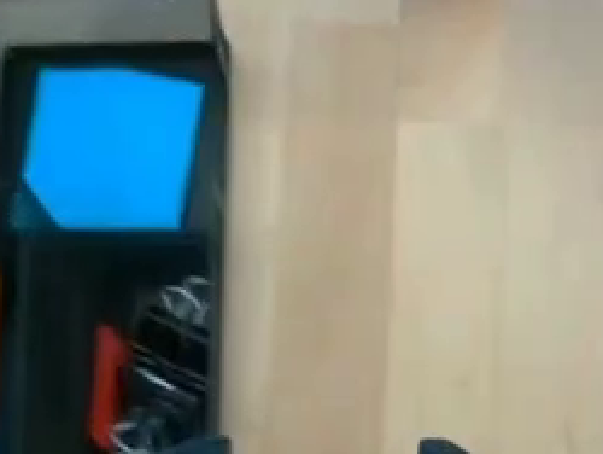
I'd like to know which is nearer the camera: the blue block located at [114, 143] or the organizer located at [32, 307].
Should be the organizer.

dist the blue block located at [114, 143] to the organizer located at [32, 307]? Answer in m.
Around 0.09m, point to point.

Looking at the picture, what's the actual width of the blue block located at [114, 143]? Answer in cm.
Somewhere near 7cm.

